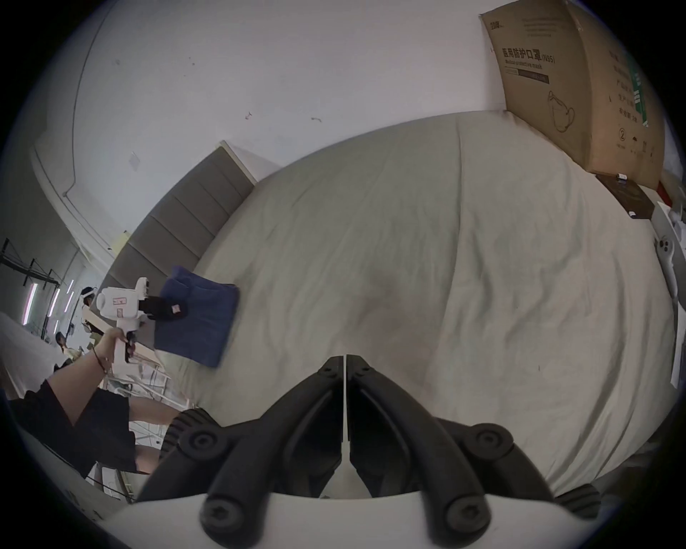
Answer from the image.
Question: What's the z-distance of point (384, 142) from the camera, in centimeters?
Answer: Somewhere near 64.9 cm.

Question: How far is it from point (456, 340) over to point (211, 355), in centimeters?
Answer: Estimated: 46.2 cm.

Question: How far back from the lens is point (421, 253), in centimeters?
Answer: The depth is 29.9 cm.

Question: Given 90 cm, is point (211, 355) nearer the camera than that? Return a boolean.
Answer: true

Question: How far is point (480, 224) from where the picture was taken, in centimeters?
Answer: Close to 27.9 cm.

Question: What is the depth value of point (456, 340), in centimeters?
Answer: About 20.7 cm from the camera.

